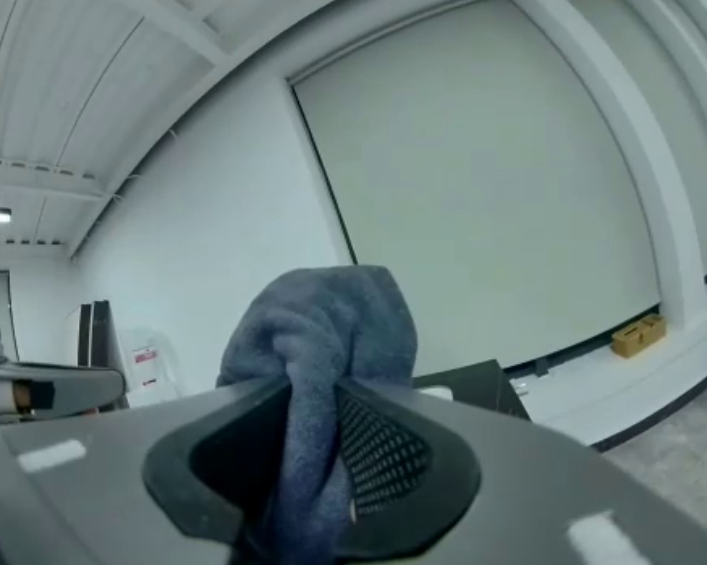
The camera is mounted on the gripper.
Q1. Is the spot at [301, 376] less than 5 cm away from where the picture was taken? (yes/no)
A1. No

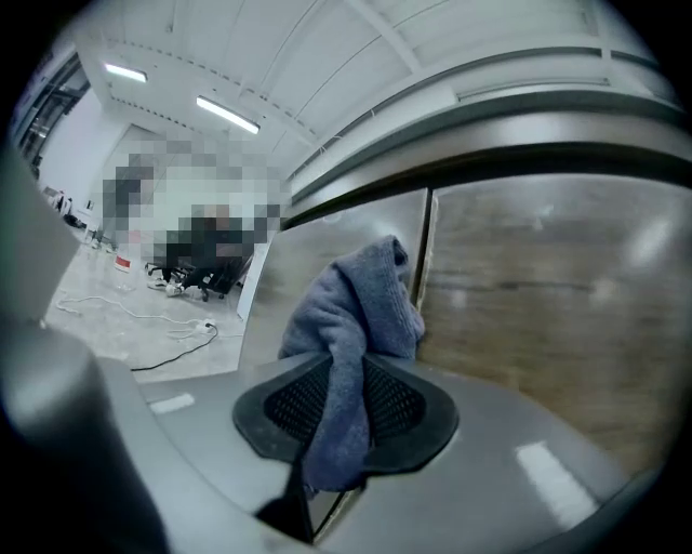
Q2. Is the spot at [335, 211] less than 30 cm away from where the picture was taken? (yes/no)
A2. Yes

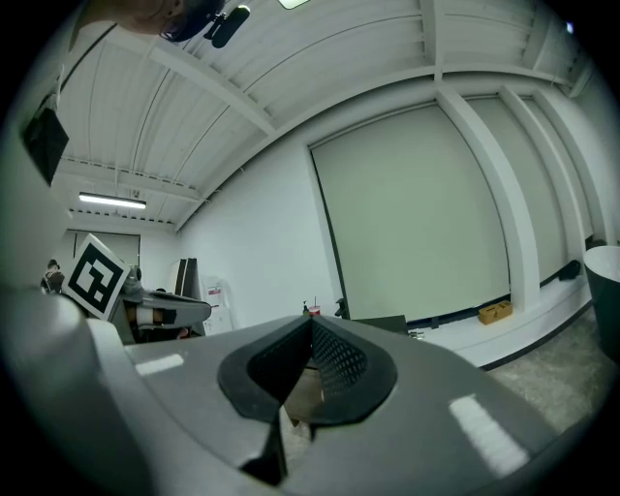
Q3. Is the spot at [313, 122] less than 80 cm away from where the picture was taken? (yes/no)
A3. No

